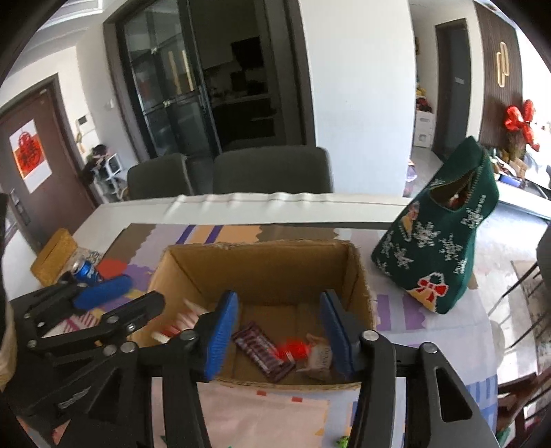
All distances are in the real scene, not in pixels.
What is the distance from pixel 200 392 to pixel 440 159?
3.44 metres

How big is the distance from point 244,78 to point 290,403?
12.312 ft

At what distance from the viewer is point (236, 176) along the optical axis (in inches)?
24.33

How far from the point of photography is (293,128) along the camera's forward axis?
4.312 feet

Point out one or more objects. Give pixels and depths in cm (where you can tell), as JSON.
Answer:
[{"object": "open cardboard box", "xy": [272, 269], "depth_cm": 25.6}, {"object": "yellow box", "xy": [55, 255]}, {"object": "blue soda can", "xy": [84, 271]}, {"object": "pale wrapped snack", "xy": [320, 355], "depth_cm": 23.9}, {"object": "purple striped snack pack", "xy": [263, 352], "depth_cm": 26.2}, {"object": "red-and-white striped pack", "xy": [177, 324], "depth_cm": 24.5}]

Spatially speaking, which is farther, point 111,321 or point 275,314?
point 275,314

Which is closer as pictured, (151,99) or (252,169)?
(252,169)

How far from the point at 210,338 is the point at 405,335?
30.7cm

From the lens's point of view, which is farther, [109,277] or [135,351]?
[109,277]

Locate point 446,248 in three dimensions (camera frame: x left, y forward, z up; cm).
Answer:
(-21.9, 21.4, -1.5)

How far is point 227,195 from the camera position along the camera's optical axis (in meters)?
0.62

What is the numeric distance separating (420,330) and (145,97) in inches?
81.80

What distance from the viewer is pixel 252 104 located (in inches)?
107.79

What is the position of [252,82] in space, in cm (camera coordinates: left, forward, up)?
(41.7, 271.4, 246.1)

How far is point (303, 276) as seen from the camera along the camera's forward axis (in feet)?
0.86

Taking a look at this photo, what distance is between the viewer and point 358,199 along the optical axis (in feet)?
1.72

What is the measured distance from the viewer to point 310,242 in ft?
0.73

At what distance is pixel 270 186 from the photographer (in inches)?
23.85
